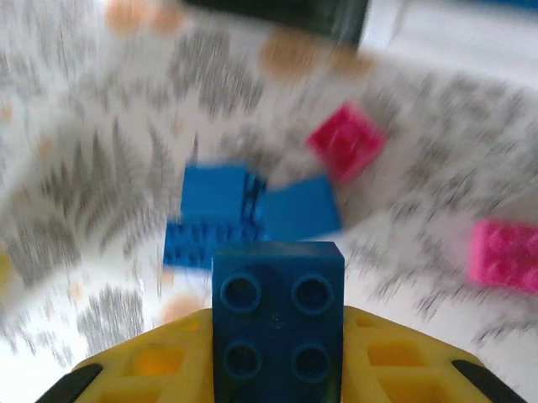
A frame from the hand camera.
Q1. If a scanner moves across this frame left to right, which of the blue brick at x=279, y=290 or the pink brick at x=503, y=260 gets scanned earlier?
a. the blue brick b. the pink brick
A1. a. the blue brick

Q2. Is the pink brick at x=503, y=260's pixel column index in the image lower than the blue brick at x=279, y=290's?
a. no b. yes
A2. a. no

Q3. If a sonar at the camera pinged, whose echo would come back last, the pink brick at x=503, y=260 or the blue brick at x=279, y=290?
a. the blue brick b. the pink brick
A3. b. the pink brick

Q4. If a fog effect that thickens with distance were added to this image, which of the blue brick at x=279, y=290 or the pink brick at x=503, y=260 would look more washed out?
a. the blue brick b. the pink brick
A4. b. the pink brick

